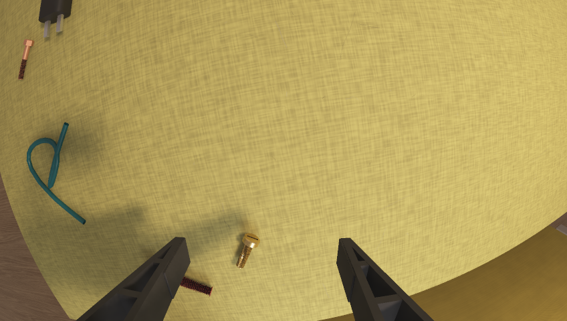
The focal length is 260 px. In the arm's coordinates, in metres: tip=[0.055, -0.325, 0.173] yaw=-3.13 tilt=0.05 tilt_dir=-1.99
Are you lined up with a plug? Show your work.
Plug: pixel (54, 13)
Going straight down, the gripper lands at: (266, 190)
Offset right in the image ≈ -0.211 m
Offset up in the image ≈ 0.181 m
Image right, in the arm's axes = (cos(yaw), sin(yaw)) = (cos(-3.13), sin(-3.13)) = (-1.000, -0.012)
Image up, in the arm's axes = (-sin(yaw), cos(yaw)) = (0.012, -1.000)
Move = offset right × image right + offset up × image up = -0.211 × (-1.000, -0.012) + 0.181 × (0.012, -1.000) = (0.213, -0.178) m
Goal = tip + move = (0.055, -0.325) + (0.213, -0.178) = (0.268, -0.503) m
Length of the move = √(0.213² + (-0.178)²) = 0.278 m
Lined up (within 0.02 m)? 0.278 ≥ 0.02, so no
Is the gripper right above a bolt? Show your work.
Bolt: pixel (249, 243)
Going straight down, the gripper lands at: (266, 190)
Offset right in the image ≈ -0.016 m
Offset up in the image ≈ -0.045 m
Image right, in the arm's axes = (cos(yaw), sin(yaw)) = (cos(-3.13), sin(-3.13)) = (-1.000, -0.012)
Image up, in the arm's axes = (-sin(yaw), cos(yaw)) = (0.012, -1.000)
Move = offset right × image right + offset up × image up = -0.016 × (-1.000, -0.012) + (-0.045) × (0.012, -1.000) = (0.015, 0.045) m
Goal = tip + move = (0.055, -0.325) + (0.015, 0.045) = (0.070, -0.280) m
Length of the move = √(0.015² + 0.045²) = 0.047 m
Lined up (within 0.02 m)? 0.047 ≥ 0.02, so no
